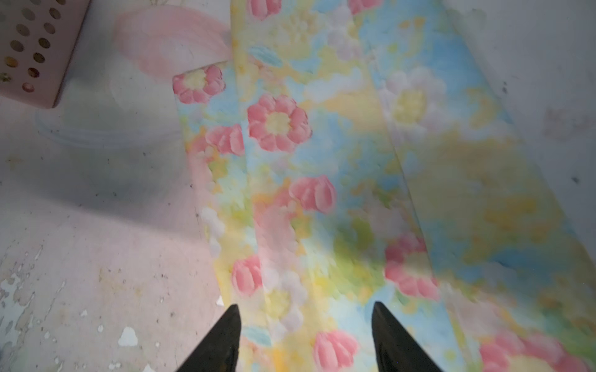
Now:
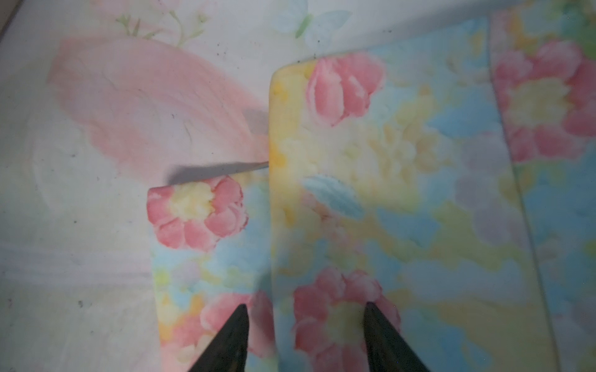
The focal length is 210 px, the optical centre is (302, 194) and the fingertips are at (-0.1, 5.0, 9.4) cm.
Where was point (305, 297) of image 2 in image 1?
[253, 110]
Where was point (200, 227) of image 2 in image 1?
[201, 91]
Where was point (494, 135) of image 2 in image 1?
[343, 4]
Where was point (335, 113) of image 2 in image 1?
[262, 14]
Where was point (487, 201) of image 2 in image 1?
[342, 40]
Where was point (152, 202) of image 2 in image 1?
[175, 82]
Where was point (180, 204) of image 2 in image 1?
[189, 81]
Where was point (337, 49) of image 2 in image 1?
out of view
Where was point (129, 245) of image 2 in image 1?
[166, 119]
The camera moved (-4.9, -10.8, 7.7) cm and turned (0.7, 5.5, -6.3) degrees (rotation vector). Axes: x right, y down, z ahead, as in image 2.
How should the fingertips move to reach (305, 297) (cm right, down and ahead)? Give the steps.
Same point in image 1: (253, 110)
Lens distortion: small, but non-square pixels can throw off triangulation
Estimated depth ≈ 9.4 cm
Right of the camera ≈ 0.1 cm
Down from the camera ≈ 4.3 cm
Offset = (right, down, depth) − fingertips = (0.1, 4.3, 9.4) − (-0.1, 5.0, 9.4) = (0.2, -0.7, 0.0) cm
Is that point where the fingertips would close? yes
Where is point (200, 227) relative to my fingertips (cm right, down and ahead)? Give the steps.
Same point in image 1: (201, 91)
Lens distortion: small, but non-square pixels can throw off triangulation
Estimated depth ≈ 10.2 cm
Right of the camera = (x − centre x) × depth ÷ focal length = (200 − 302) × 10.2 ÷ 210 = -5.0 cm
Down from the camera = (y − centre y) × depth ÷ focal length = (227 − 194) × 10.2 ÷ 210 = 1.6 cm
Offset = (right, down, depth) − fingertips = (-5.0, 1.6, 10.2) − (-0.1, 5.0, 9.4) = (-4.9, -3.4, 0.8) cm
Is that point where the fingertips would close? no
